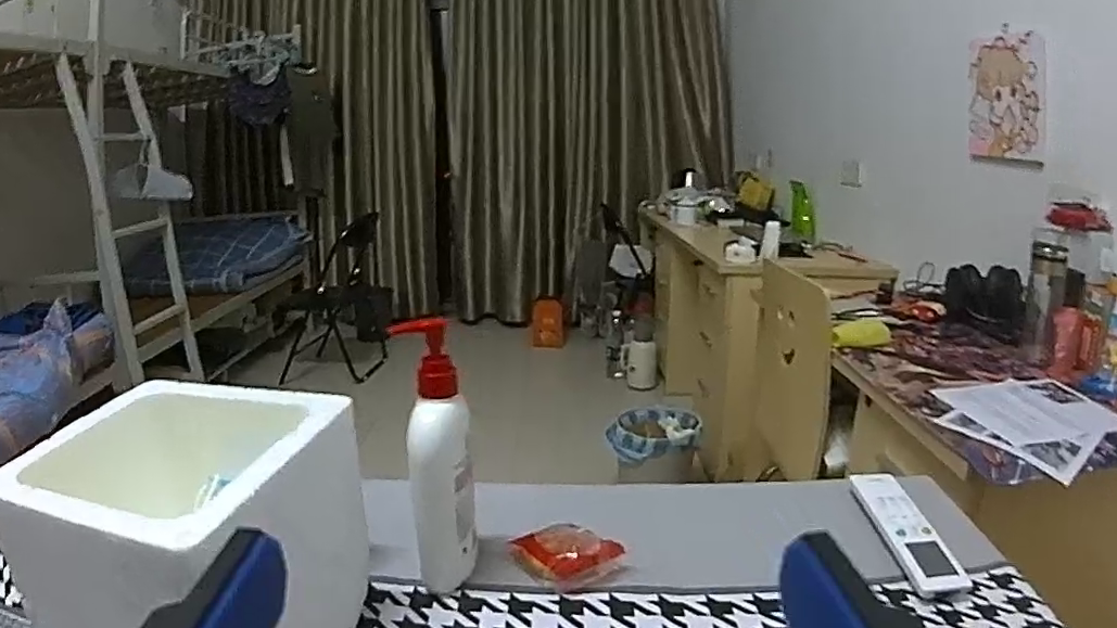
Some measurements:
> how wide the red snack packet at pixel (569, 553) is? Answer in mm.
roughly 71 millimetres
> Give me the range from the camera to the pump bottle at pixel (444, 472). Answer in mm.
roughly 441 millimetres
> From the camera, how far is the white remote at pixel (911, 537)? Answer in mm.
roughly 474 millimetres
